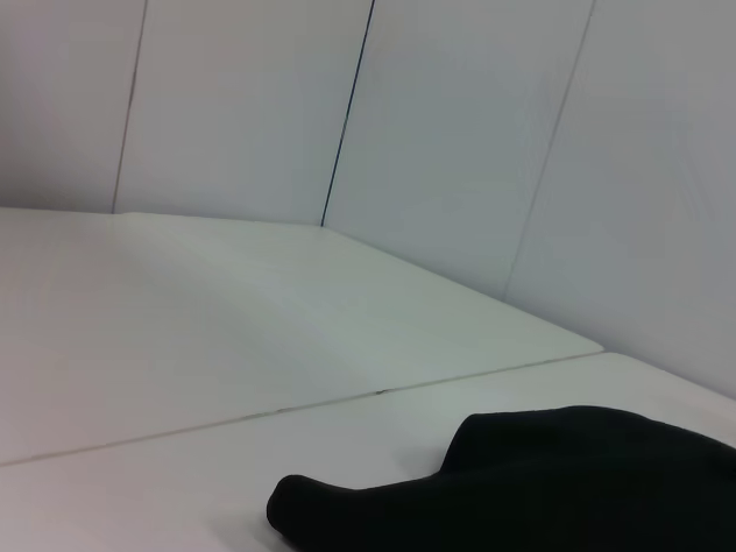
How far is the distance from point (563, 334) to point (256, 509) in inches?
24.56

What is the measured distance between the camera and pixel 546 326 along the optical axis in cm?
94.0

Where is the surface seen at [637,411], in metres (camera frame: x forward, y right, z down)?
(0.695, 0.260, 0.131)

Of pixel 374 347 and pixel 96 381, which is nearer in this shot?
pixel 96 381

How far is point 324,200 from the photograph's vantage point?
1.19 metres

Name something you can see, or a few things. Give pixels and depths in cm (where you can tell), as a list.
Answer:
- pale table [170, 348]: 56.0 cm
- shirt [542, 488]

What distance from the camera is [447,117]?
1.06 metres

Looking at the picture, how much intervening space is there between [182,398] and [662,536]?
0.30 metres

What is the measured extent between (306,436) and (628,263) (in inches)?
22.91

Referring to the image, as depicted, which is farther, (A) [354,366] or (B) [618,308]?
(B) [618,308]

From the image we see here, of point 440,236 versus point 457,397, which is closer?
point 457,397

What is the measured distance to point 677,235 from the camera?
86.9 cm

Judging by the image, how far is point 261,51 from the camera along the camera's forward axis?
1002 millimetres

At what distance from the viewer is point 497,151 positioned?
101.5cm

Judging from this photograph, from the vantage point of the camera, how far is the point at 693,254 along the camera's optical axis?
857 mm

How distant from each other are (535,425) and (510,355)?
1.008ft

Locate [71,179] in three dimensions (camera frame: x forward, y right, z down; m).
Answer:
(0.871, -0.362, -0.118)

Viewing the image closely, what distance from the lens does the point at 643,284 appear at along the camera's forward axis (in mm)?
896
